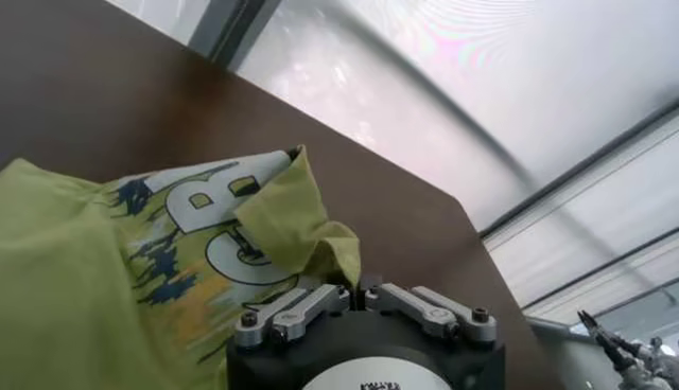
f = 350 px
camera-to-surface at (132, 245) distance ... 29.8 cm
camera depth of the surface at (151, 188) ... 32.7 cm
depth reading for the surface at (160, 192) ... 32.7 cm
